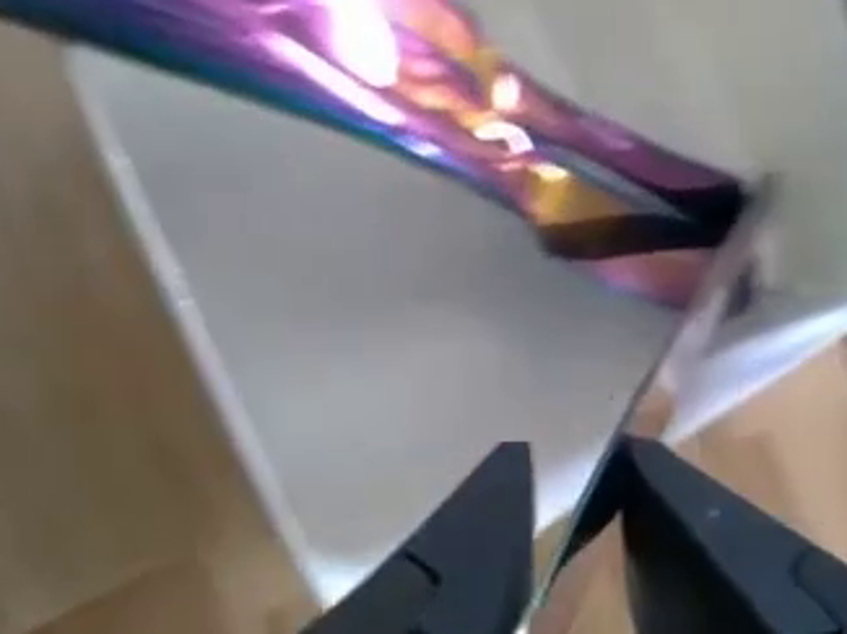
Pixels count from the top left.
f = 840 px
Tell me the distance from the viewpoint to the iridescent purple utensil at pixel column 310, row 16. 122 millimeters
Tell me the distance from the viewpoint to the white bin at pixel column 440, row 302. 214 millimeters
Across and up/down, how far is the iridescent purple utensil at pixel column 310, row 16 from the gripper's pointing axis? 39 millimeters left; 55 millimeters up
